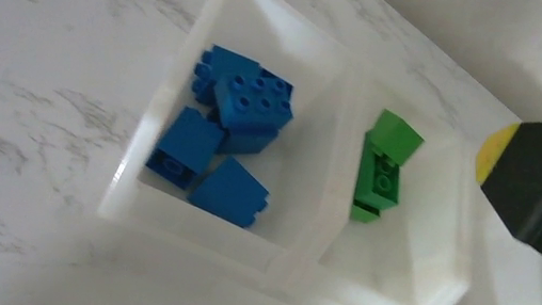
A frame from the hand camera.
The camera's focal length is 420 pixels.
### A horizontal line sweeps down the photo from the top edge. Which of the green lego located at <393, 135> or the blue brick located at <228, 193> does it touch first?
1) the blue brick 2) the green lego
2) the green lego

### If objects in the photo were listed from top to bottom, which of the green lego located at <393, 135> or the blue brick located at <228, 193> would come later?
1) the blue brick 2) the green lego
1) the blue brick

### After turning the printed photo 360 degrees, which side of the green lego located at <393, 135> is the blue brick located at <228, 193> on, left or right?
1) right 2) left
2) left

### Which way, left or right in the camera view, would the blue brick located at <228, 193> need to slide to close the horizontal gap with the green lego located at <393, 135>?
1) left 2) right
2) right

